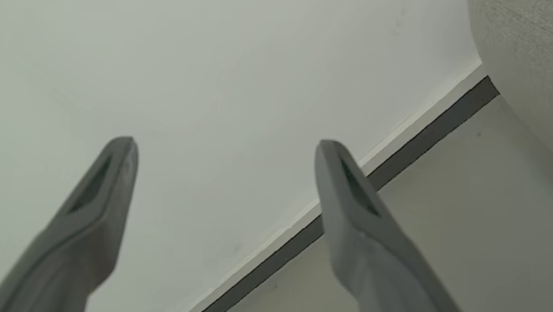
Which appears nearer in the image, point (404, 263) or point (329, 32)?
point (404, 263)

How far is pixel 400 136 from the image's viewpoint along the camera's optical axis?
2.483 ft

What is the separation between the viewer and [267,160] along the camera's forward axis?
0.765 meters

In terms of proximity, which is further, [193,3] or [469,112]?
[469,112]

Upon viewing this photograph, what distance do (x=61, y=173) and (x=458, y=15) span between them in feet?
2.187

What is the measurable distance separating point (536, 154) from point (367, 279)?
0.649 metres

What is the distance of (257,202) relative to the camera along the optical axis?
2.676ft

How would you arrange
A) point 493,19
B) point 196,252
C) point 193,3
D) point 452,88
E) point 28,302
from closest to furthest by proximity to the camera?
point 28,302
point 493,19
point 193,3
point 452,88
point 196,252

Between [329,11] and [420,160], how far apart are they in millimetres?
313

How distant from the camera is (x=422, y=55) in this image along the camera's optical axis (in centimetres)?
68.7

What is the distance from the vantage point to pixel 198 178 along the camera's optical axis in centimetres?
77.1

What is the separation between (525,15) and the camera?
32.0 cm

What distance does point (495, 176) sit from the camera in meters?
0.673

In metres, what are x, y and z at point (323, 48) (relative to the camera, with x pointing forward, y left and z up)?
(0.661, -0.066, 0.157)

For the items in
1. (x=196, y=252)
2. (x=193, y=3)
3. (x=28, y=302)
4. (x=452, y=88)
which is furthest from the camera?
(x=196, y=252)

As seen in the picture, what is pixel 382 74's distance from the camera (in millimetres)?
699

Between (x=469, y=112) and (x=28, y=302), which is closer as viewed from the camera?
(x=28, y=302)

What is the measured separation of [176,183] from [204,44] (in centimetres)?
25.9

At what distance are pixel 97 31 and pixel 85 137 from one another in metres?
0.184

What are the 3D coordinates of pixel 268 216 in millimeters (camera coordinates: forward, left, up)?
(840, 18, -111)

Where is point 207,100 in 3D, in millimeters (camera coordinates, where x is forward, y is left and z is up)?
(687, 109, 85)

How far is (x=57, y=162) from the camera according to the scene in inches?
28.27

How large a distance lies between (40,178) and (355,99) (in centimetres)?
54.0
